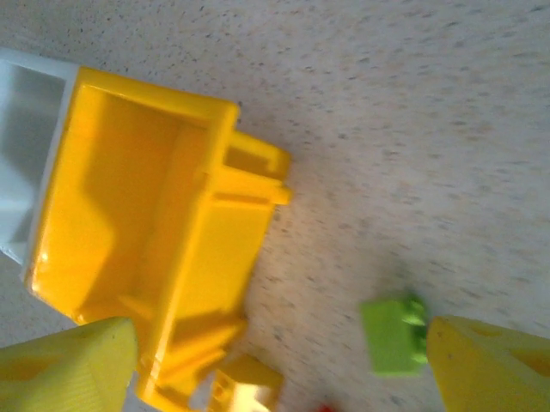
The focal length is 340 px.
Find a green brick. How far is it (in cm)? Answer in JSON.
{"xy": [394, 336], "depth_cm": 14.2}
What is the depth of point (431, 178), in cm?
16.7
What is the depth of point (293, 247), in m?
0.203
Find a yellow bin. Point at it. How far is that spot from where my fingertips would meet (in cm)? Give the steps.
Where the fingertips would meet: pixel (281, 334), depth ≈ 9.3 cm
Yellow bin: pixel (155, 93), depth ≈ 16.0 cm
Forward = object depth - fingertip depth = 16.0 - 9.3 = 6.7 cm
Right of the fingertips ≈ -5.9 cm
Down from the fingertips ≈ -9.0 cm
Distance = √(forward² + right² + down²) = √(6.7² + (-5.9)² + (-9.0)²) = 12.7 cm
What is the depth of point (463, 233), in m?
0.158
